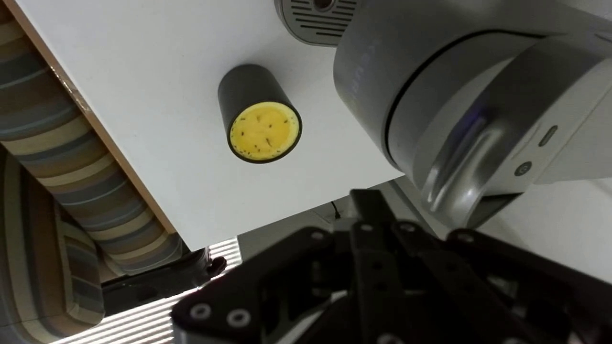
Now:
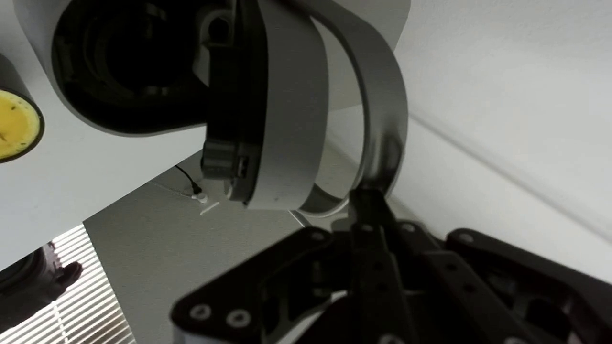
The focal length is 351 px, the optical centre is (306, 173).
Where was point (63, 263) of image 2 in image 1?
[213, 257]
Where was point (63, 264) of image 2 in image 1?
[213, 257]
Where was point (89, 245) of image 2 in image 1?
[235, 246]
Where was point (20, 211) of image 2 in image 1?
[231, 204]
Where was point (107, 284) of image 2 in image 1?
hidden
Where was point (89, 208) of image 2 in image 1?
[275, 215]
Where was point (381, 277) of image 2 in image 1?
on the gripper
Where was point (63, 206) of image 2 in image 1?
[259, 207]
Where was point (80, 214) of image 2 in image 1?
[267, 218]
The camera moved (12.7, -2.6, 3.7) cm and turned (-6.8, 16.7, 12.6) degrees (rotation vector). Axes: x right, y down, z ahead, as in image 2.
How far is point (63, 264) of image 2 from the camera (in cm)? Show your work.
In image 1: (213, 257)
Lens distortion: small
Corrected for the turn = (213, 257) rotated by (6.8, -16.7, -12.6) degrees = (115, 253)
Disparity in x = 115 - 63 = 52 px
Pixels from centre = 115 - 306 = -191 px
Depth = (focal length * move right - pixels from centre * move ahead) / disparity = (351 * 12.7 - (-191) * 3.7) / 52 = (4457.7 - (-706.7)) / 52 = 5164.4 / 52 = 99.3 cm
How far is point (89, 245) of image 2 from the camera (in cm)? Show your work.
In image 1: (235, 246)
Lens distortion: small
Corrected for the turn = (235, 246) rotated by (6.8, -16.7, -12.6) degrees = (137, 235)
Disparity in x = 137 - 89 = 48 px
Pixels from centre = 137 - 306 = -169 px
Depth = (focal length * move right - pixels from centre * move ahead) / disparity = (351 * 12.7 - (-169) * 3.7) / 48 = (4457.7 - (-625.3)) / 48 = 5083 / 48 = 105.9 cm
